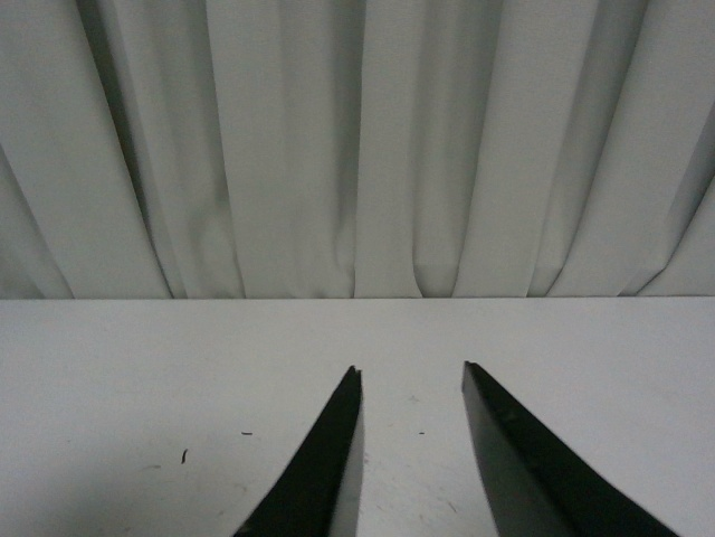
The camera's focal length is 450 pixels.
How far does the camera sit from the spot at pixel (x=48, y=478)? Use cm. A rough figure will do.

Looks like 38 cm.

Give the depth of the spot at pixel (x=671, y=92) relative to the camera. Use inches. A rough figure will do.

The depth is 16 in.

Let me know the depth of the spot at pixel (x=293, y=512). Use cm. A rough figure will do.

6 cm, roughly.

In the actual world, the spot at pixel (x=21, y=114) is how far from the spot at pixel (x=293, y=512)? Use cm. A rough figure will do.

roughly 55 cm

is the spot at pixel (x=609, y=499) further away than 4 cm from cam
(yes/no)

yes

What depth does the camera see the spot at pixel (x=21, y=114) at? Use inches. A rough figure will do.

Its depth is about 18 in.

